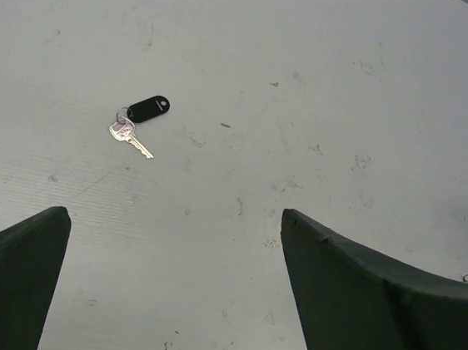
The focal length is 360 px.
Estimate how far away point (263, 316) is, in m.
0.377
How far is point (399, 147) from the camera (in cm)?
49.1
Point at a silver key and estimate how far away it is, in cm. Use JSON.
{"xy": [122, 127], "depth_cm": 37.1}
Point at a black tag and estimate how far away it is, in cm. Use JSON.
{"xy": [152, 106], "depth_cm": 38.3}
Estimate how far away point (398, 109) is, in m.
0.505
